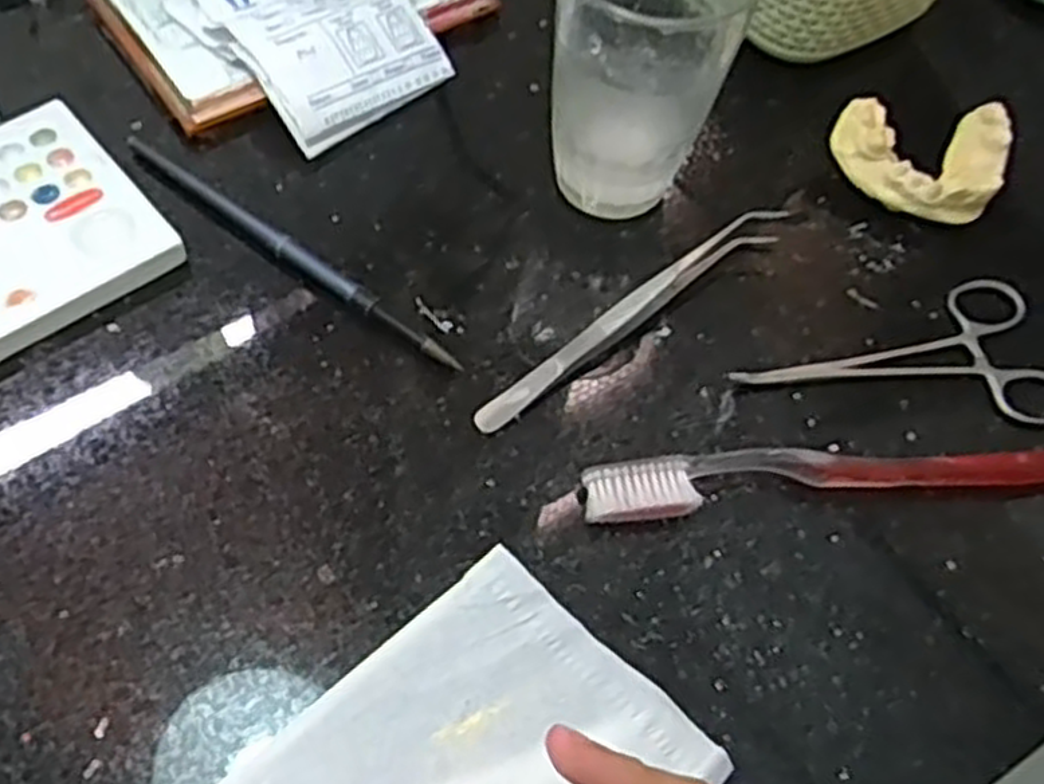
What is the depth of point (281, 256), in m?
0.362
